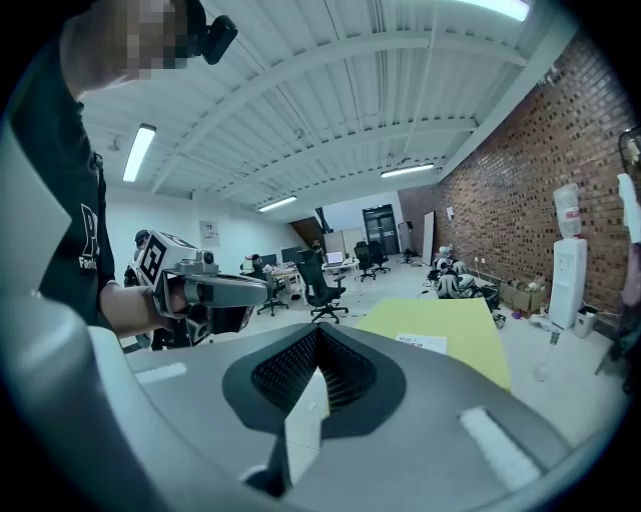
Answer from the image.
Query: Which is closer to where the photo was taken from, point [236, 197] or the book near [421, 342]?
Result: The book near [421, 342].
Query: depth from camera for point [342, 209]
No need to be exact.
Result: 5.8 m.
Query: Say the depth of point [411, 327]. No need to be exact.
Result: 0.6 m.
